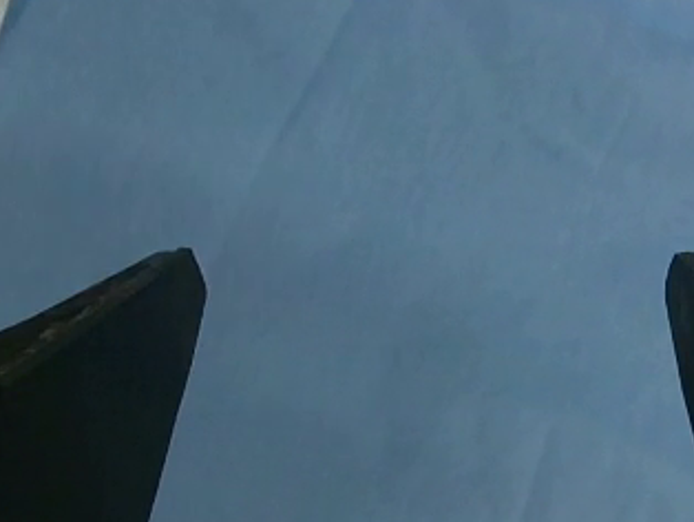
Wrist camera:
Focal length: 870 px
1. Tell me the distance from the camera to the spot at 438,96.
28.6 cm.
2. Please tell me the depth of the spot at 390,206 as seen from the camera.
28.4 cm.
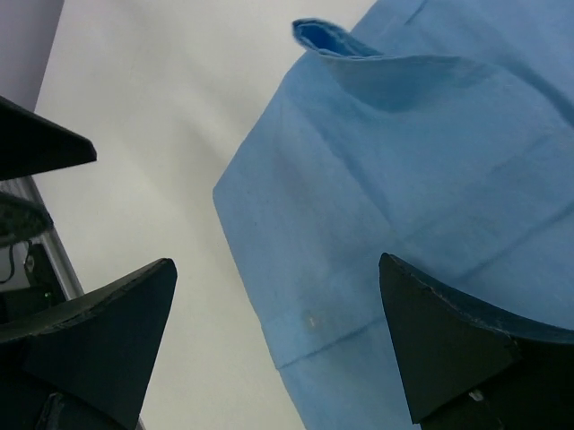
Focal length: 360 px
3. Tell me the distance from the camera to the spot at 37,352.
6.7 cm.
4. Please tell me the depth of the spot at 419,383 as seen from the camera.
10.4 cm.
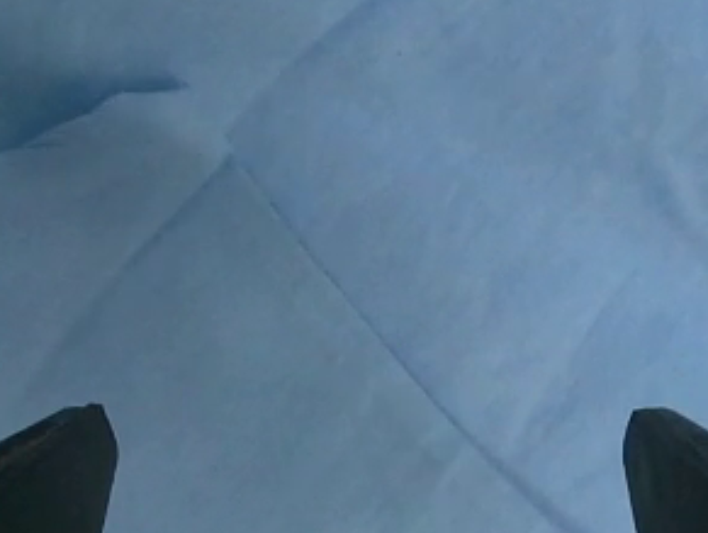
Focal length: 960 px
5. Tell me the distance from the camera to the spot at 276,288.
21.8 cm.
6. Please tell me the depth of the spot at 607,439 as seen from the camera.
26.7 cm.
